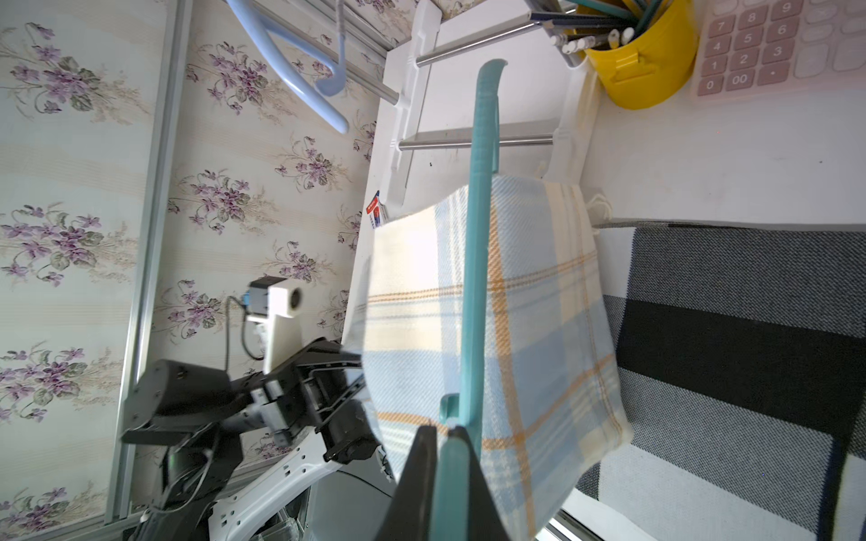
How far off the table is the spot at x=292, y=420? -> Around 11.3 inches
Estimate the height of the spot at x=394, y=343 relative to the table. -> Around 9.5 inches
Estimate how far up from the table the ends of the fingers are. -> Around 13.3 inches
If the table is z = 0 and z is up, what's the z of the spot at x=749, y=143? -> Around 0.0 inches
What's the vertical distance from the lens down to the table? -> Around 16.1 inches
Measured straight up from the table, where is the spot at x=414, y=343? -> Around 9.4 inches
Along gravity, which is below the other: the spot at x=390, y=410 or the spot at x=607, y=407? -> The spot at x=607, y=407
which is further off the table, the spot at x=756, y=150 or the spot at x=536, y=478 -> The spot at x=536, y=478
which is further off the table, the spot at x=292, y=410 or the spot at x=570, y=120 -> The spot at x=292, y=410
